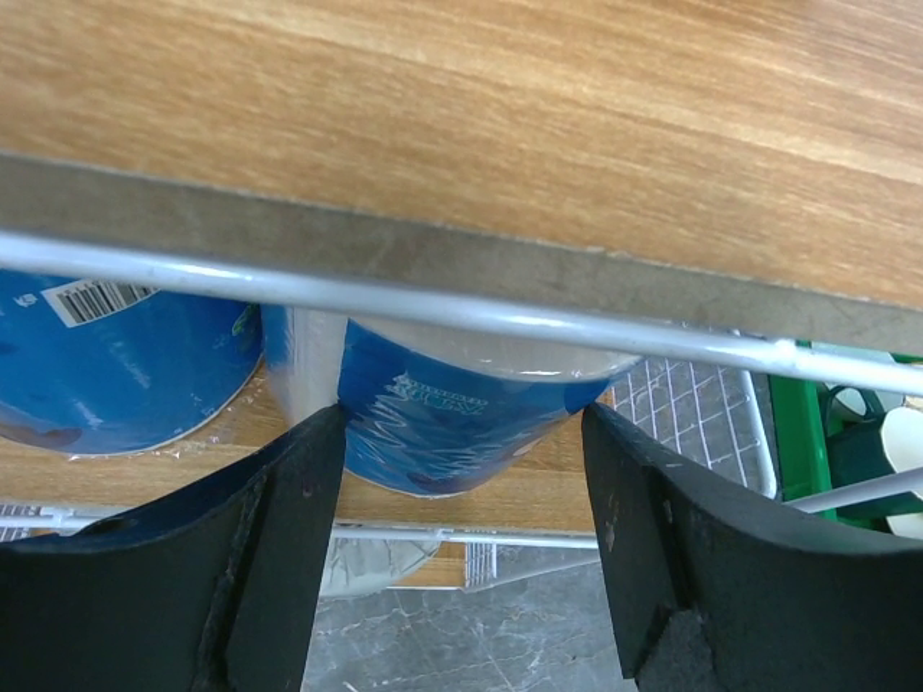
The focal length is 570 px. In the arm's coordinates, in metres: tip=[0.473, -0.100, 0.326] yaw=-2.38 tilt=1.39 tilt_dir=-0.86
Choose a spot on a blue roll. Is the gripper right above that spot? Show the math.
Blue roll: at (113, 368)
Going straight down, the gripper lands at: (463, 418)
Gap right in the picture ≈ -0.081 m
Gap up in the picture ≈ 0.000 m
Picture right, in the arm's axes = (cos(yaw), sin(yaw)) = (cos(-2.38), sin(-2.38)) = (-0.724, -0.690)
Picture up, in the arm's axes = (-sin(yaw), cos(yaw)) = (0.690, -0.724)
Move = gap right × picture right + gap up × picture up = -0.081 × (-0.724, -0.690) + 0.000 × (0.690, -0.724) = (0.059, 0.056) m
New position = tip + move = (0.473, -0.100) + (0.059, 0.056) = (0.532, -0.044) m
Length of the move = √(0.059² + 0.056²) = 0.081 m
Lined up (within 0.02 m)? 0.081 ≥ 0.02, so no
